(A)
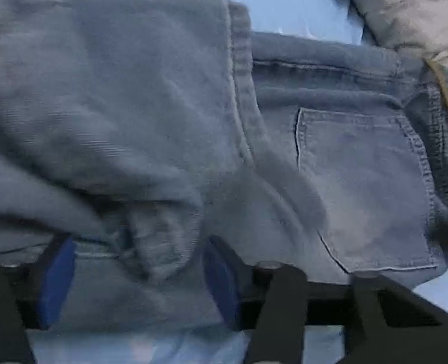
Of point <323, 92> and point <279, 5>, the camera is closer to point <323, 92>.
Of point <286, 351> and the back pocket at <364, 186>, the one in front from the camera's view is point <286, 351>.
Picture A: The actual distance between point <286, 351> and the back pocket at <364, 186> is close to 28 centimetres.
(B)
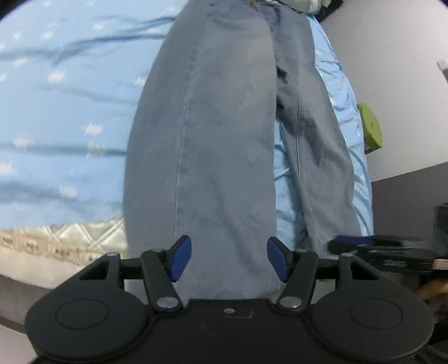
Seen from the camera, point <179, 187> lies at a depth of 27 centimetres.
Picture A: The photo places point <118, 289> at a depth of 19 centimetres.
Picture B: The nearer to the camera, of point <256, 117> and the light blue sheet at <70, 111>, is the light blue sheet at <70, 111>.
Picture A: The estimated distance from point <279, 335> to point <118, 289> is 12 centimetres.
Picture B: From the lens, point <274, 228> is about 32 centimetres away.
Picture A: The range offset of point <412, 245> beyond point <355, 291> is 25 centimetres.
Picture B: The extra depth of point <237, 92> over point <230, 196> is 6 centimetres.
